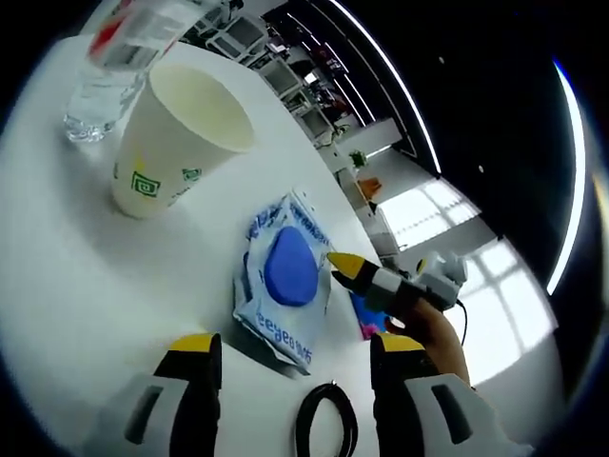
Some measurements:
Need depth of point column 216, row 262 from the camera. (Unit: meters) Return JSON. -> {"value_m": 0.17}
Need depth of point column 324, row 176 from the camera. (Unit: meters) Return JSON. -> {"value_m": 0.77}
Need depth of point column 471, row 265 from the camera. (Unit: meters) Return JSON. -> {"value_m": 2.12}
Need depth of point column 362, row 119 from the camera. (Unit: meters) Return JSON. -> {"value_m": 5.04}
Need depth of point column 407, row 106 from the camera. (Unit: meters) Return JSON. -> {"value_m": 3.45}
Need depth of point column 385, row 209 from the camera. (Unit: meters) Return JSON. -> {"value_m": 4.24}
